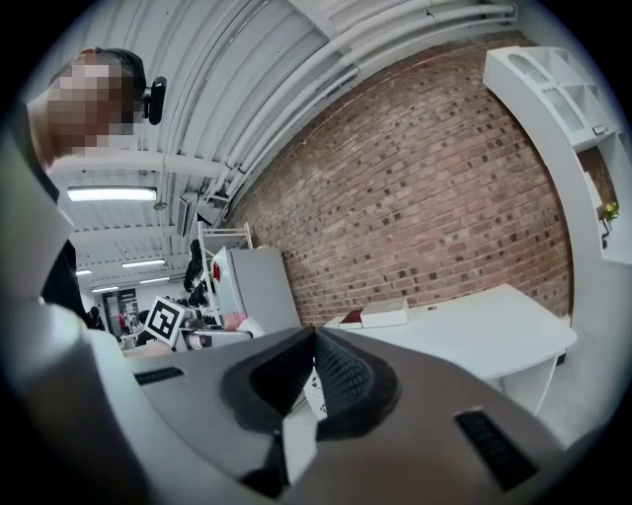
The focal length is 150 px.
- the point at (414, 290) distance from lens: 81.3 cm.
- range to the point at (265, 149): 130.5 cm.
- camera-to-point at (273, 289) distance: 123.2 cm.
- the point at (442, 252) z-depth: 70.5 cm.
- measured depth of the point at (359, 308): 104.0 cm.
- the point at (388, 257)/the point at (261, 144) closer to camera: The point at (388, 257).
